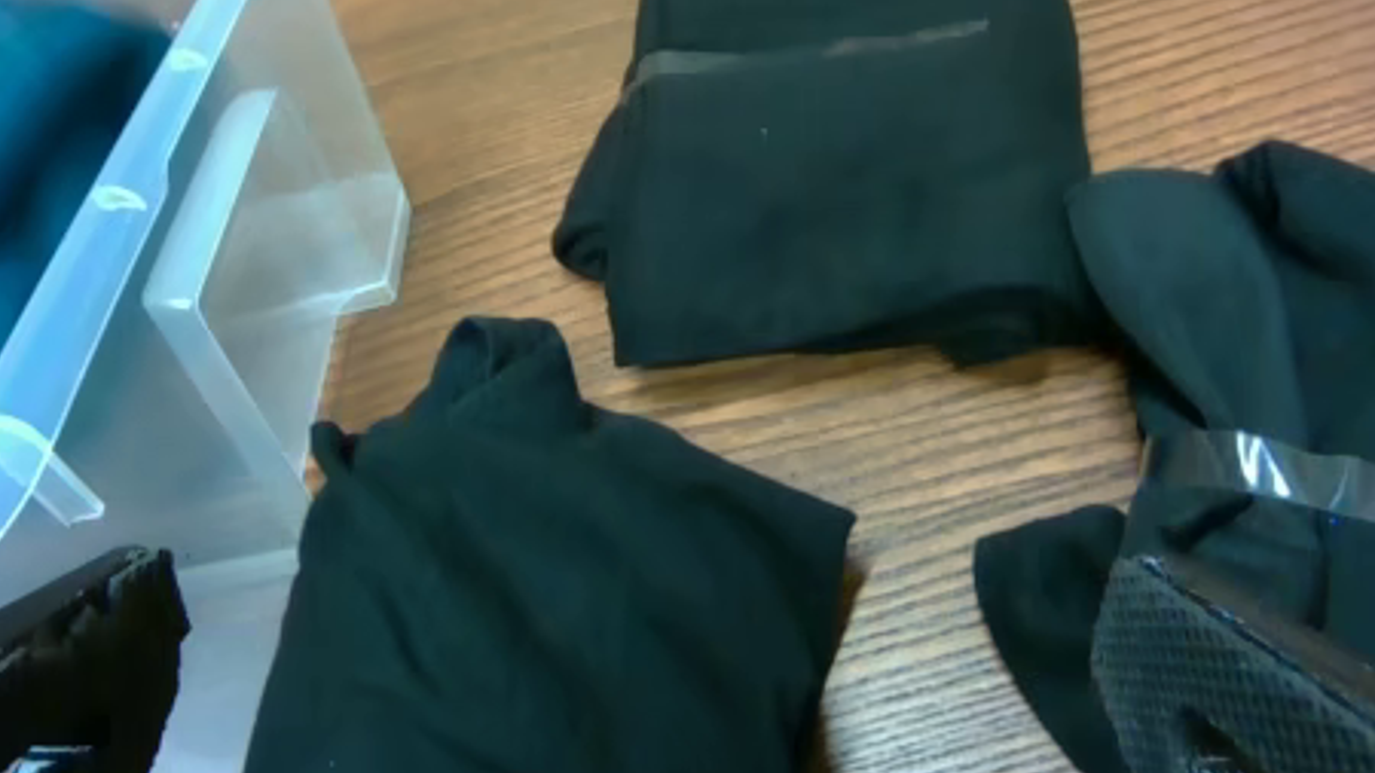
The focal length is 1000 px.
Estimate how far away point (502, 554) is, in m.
0.22
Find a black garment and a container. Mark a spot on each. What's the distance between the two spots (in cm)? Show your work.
Black garment: pixel (542, 582), depth ≈ 21.1 cm
Container: pixel (129, 261), depth ≈ 19.0 cm
Difference in the image plane ≈ 10.3 cm
Depth difference = 21.1 - 19.0 = 2.1 cm
Distance = √(difference in the image plane² + depth difference²) = √(10.3² + 2.1²) = 10.5 cm
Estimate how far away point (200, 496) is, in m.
0.24
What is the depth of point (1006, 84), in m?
0.30
